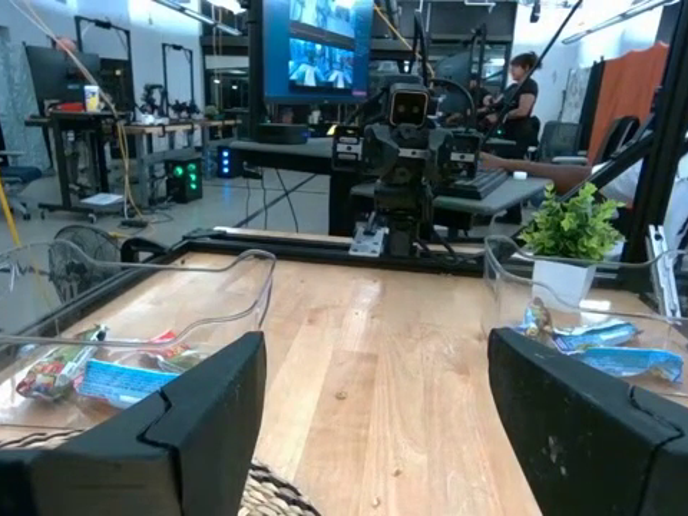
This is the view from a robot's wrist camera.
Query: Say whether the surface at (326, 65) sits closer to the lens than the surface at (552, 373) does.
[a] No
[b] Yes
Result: a
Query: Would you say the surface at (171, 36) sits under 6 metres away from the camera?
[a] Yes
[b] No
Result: a
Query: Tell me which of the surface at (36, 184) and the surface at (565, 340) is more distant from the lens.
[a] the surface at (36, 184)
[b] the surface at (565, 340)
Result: a
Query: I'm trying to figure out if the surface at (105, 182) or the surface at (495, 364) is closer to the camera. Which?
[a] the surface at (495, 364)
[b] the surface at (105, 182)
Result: a
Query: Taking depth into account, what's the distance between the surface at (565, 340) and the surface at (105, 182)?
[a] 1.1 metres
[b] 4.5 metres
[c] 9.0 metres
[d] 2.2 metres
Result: b
